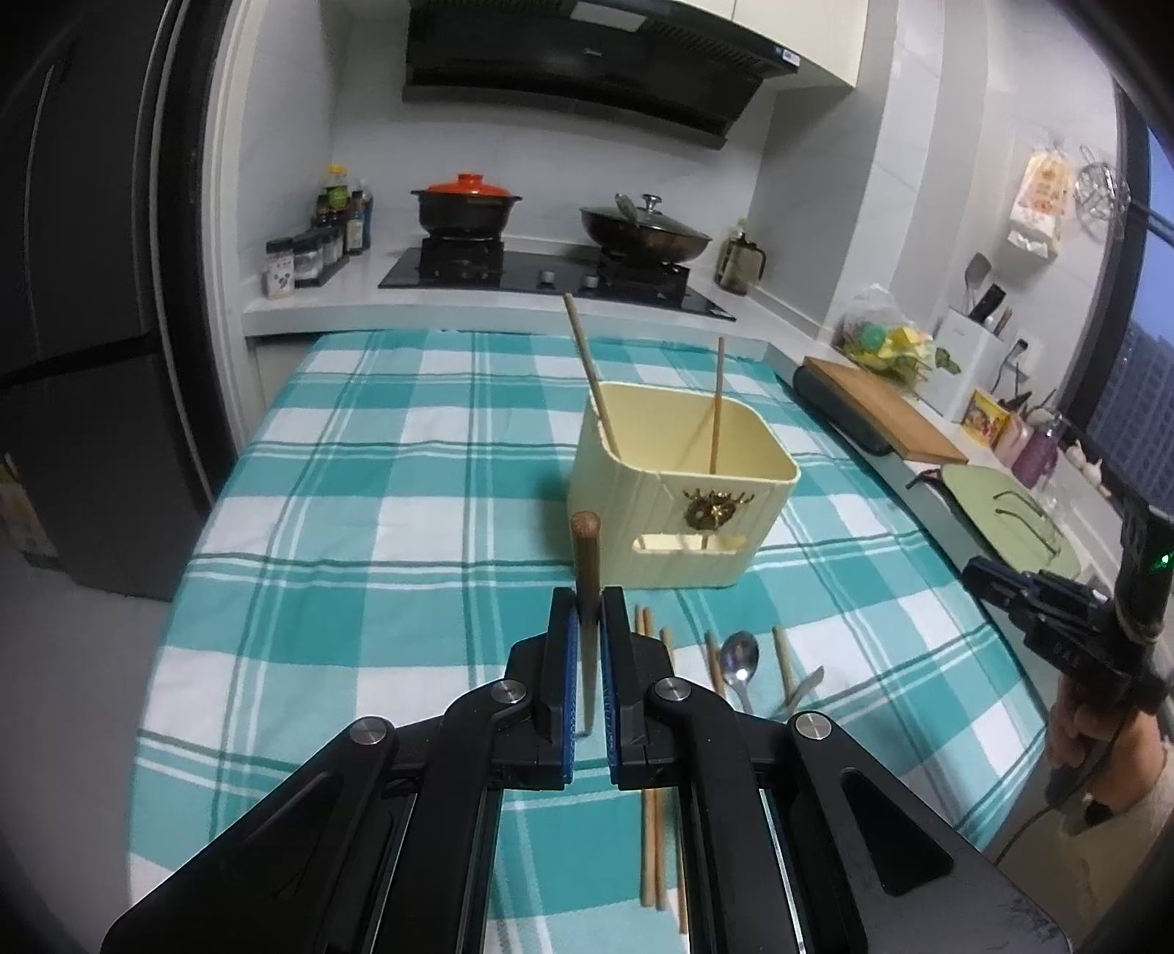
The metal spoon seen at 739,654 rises 1.0 inches from the table.
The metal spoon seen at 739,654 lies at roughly 12.2 inches from the camera.
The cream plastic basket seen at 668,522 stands 4.8 inches high.
